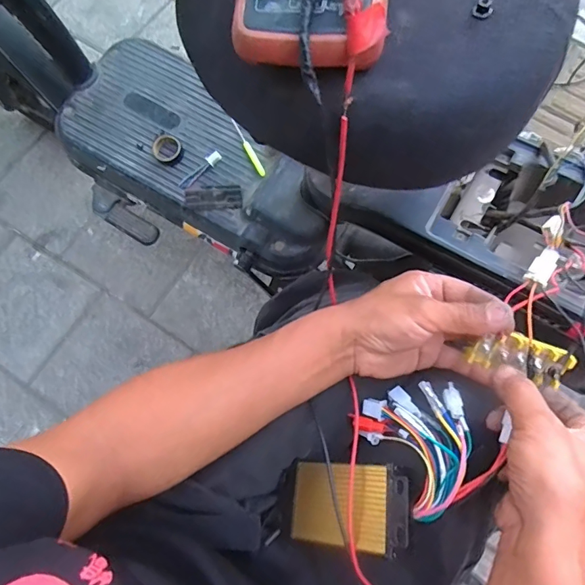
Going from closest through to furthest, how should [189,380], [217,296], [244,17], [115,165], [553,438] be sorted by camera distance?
[244,17] < [553,438] < [189,380] < [115,165] < [217,296]

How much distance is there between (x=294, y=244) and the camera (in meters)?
0.607

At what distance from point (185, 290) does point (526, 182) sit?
65.3 centimetres

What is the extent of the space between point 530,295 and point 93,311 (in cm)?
78.3

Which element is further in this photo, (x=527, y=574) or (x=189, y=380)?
(x=189, y=380)

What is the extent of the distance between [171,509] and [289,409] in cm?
13.1

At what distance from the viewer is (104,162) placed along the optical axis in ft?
2.169

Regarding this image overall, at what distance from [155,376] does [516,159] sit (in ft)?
1.315

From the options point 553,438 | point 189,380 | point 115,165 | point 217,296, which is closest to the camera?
point 553,438

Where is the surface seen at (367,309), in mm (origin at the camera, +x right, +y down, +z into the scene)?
(62, 14, 362)

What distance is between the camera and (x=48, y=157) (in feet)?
3.011

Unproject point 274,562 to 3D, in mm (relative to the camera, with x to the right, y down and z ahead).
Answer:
(-16, 240, 390)

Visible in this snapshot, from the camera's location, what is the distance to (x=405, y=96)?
0.859ft

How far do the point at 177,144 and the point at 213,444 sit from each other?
0.459 meters

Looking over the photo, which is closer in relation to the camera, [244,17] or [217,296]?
[244,17]

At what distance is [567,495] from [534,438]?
1.48 inches

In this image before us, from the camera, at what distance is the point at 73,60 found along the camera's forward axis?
0.698 meters

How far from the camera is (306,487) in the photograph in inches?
16.02

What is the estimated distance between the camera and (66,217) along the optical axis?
89.9cm

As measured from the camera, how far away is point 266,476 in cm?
41.1

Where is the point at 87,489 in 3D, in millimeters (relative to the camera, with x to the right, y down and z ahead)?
(-139, 133, 298)

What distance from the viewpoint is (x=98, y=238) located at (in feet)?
3.000

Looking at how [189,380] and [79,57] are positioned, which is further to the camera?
[79,57]
